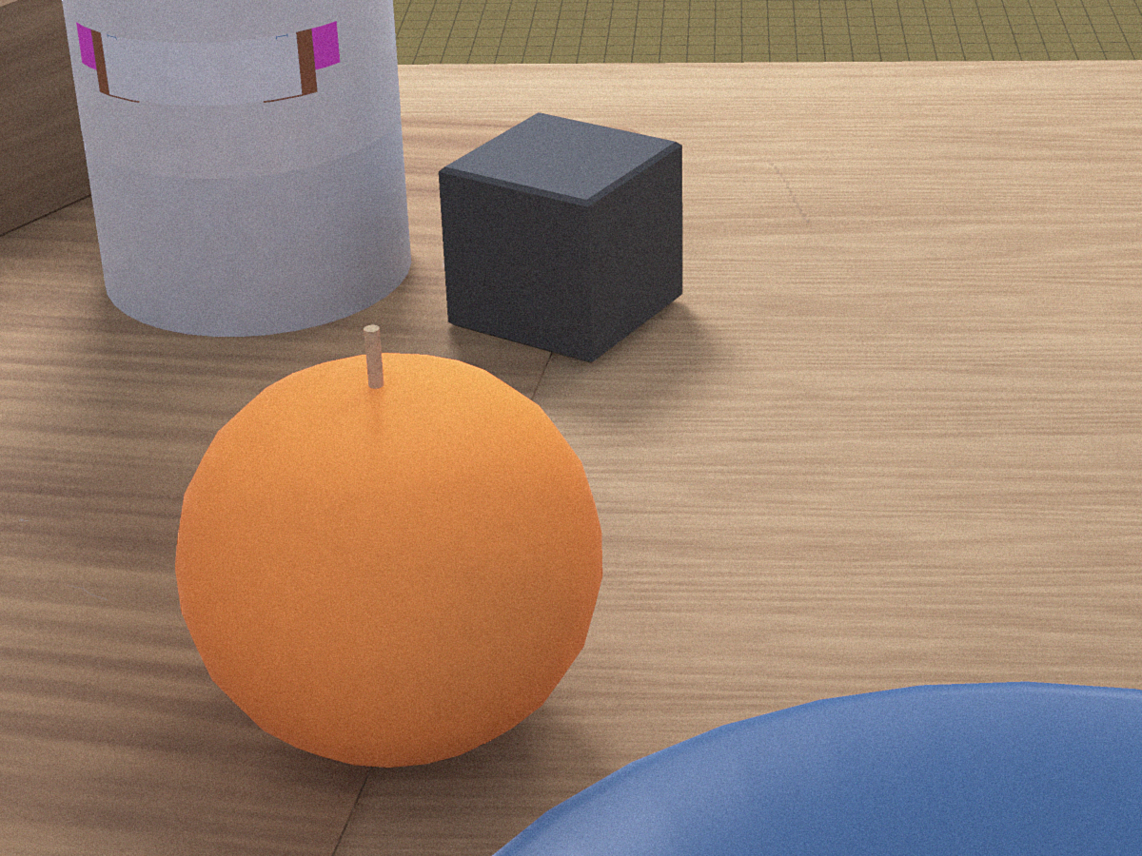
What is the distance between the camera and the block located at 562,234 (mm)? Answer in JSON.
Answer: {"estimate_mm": 480}
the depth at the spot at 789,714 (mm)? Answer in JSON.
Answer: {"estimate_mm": 346}
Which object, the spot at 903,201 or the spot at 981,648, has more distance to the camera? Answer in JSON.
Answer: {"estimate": "spot at 903,201"}
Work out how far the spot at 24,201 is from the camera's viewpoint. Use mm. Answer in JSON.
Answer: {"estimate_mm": 566}
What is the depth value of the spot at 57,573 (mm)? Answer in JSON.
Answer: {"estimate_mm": 424}
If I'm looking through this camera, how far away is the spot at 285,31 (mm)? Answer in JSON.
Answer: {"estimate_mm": 478}
